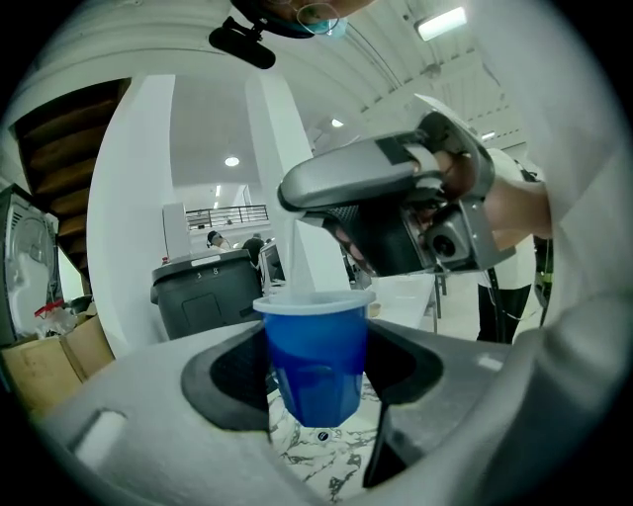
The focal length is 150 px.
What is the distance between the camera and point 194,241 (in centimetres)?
327.5

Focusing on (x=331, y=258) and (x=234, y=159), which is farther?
(x=234, y=159)

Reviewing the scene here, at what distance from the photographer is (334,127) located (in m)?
3.508

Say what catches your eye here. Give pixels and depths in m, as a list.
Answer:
- blue cup (316,356): 0.079 m

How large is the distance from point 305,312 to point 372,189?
0.075 m

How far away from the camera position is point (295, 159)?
60.5cm

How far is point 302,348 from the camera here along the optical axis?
8.0cm

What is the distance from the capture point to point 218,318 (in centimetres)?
56.5

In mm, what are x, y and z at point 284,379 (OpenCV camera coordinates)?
(-24, 93, 87)

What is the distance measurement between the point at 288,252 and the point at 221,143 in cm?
433.2

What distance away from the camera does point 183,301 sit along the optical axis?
1.585ft

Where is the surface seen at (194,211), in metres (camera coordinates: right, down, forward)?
(-3.895, -1.252, 3.820)

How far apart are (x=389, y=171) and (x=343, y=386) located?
5.41 inches

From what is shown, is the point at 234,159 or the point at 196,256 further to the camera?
the point at 234,159

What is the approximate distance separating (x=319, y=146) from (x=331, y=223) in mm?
5298

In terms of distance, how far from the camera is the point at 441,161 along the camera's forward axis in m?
0.072

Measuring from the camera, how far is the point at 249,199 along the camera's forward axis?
4.718 meters

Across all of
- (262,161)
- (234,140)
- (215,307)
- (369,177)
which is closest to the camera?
(369,177)
